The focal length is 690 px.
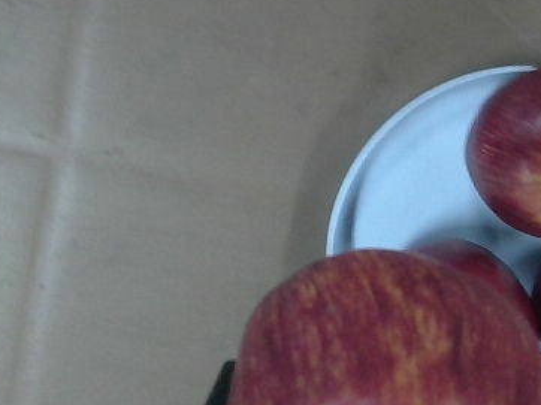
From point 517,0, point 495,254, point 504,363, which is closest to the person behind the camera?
point 504,363

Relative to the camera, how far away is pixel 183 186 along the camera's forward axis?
0.352 meters

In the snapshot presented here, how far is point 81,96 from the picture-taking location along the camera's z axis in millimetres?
341

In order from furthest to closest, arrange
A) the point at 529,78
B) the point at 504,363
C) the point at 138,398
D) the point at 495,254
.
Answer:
the point at 138,398 → the point at 495,254 → the point at 529,78 → the point at 504,363

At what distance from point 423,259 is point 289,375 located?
37 mm

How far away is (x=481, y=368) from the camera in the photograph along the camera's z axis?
114 mm

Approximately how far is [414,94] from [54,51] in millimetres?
176

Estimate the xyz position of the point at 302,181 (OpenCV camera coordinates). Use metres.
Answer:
(0.016, -0.011, 0.351)

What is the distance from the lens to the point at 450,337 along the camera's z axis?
0.386 feet

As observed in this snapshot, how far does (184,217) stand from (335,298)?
235 mm

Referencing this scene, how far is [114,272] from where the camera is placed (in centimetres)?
36.5

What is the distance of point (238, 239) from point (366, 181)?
2.85 inches

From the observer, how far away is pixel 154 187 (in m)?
0.353

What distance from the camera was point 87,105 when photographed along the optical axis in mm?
342

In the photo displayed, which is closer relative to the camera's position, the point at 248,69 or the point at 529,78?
the point at 529,78

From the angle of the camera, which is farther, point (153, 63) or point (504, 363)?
point (153, 63)

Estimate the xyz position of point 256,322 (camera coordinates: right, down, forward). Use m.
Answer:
(-0.003, 0.023, 0.138)

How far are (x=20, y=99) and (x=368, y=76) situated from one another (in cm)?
17.0

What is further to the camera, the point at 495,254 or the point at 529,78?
the point at 495,254

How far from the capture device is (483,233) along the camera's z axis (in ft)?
1.139

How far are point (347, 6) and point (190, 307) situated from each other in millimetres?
173

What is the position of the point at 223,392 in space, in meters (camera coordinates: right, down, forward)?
(-0.009, 0.038, 0.143)

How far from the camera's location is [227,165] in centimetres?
34.9
